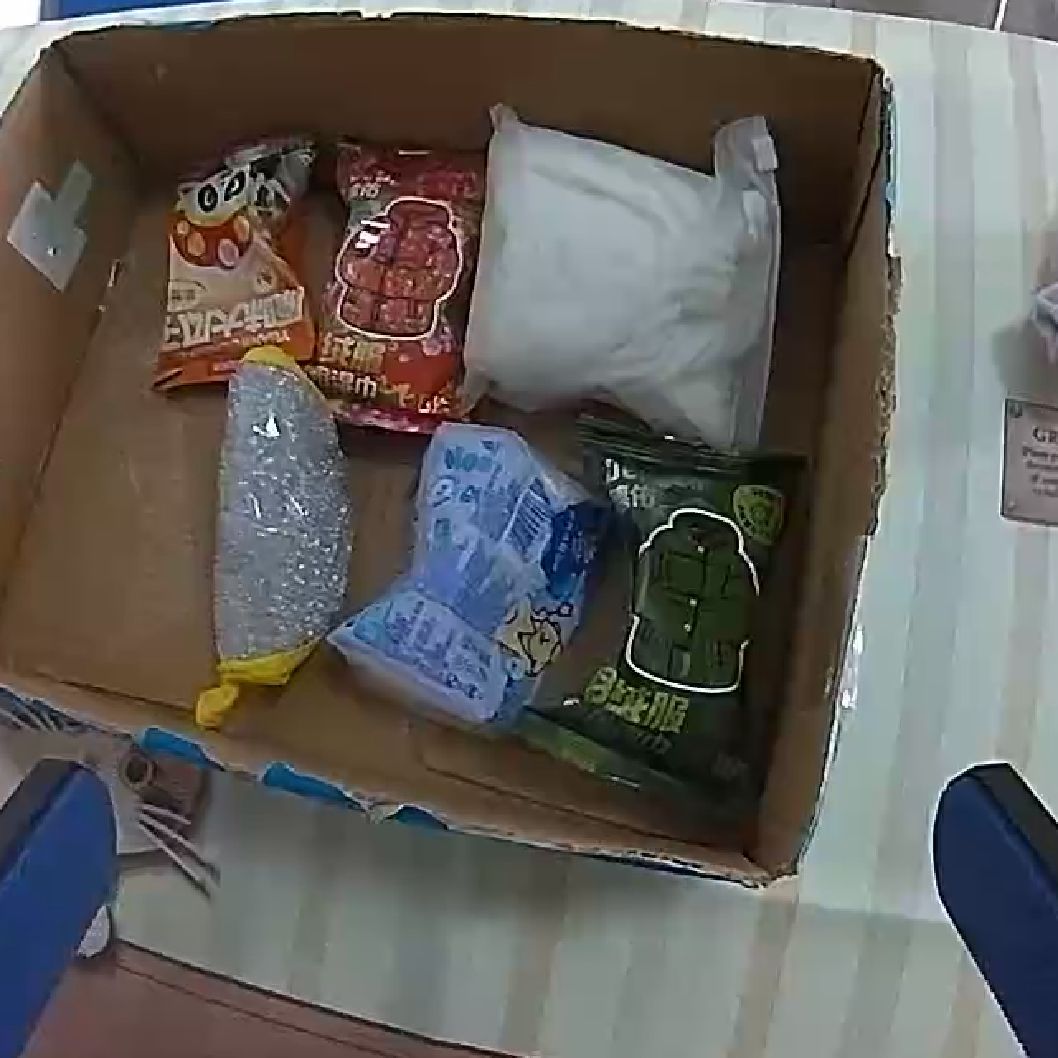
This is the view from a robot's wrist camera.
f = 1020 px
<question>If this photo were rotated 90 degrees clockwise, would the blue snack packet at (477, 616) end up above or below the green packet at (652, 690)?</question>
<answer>above</answer>
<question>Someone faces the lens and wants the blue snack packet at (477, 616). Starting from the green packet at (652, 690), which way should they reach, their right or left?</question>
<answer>right</answer>
